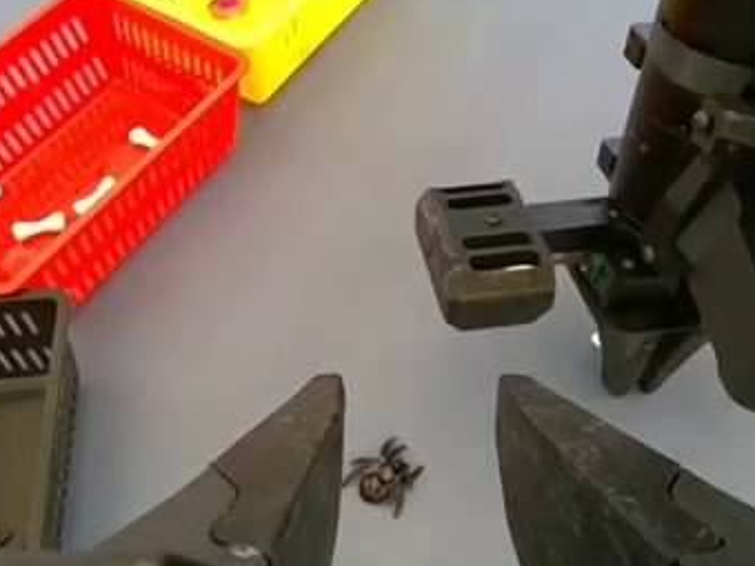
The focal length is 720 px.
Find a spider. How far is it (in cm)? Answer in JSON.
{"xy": [385, 476], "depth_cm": 28.9}
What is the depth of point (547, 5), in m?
0.42
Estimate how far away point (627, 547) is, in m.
0.06
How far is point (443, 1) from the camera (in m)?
0.42
